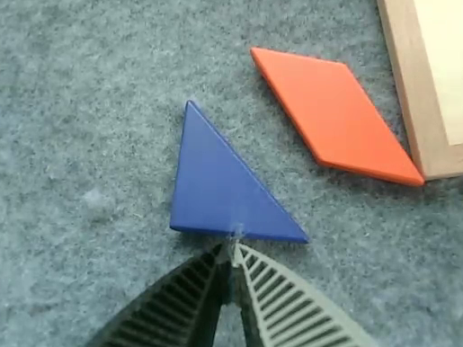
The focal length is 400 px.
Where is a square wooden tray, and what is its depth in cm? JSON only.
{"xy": [411, 66], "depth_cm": 13.8}
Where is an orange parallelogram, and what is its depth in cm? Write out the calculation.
Position in the image: (335, 116)
Opposite edges: (304, 139), (367, 96)
Span in pixels = √((367 - 304)² + (139 - 96)²) = 76 px
Real span ≈ 2.5 cm
Depth = focal length × real span / span in pixels = 400 × 2.5 / 76 = 13.2 cm
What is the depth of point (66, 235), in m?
0.146
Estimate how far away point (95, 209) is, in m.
0.147
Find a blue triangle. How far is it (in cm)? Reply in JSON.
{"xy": [218, 187], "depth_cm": 13.4}
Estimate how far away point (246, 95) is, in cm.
14.9
